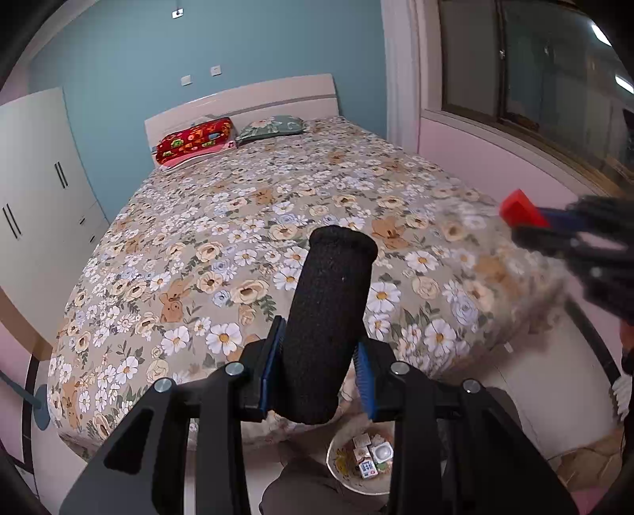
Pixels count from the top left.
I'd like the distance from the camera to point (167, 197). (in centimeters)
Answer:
From the viewpoint of this photo, point (167, 197) is 113.9 cm away.
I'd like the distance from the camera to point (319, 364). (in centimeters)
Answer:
From the viewpoint of this photo, point (319, 364) is 8.8 cm away.
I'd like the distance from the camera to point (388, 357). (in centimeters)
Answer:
From the viewpoint of this photo, point (388, 357) is 8.9 cm away.
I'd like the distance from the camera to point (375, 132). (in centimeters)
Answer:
From the viewpoint of this photo, point (375, 132) is 222.4 cm away.
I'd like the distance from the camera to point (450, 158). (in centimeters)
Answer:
From the viewpoint of this photo, point (450, 158) is 163.3 cm away.
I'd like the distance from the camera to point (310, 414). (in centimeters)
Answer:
From the viewpoint of this photo, point (310, 414) is 8.2 cm away.
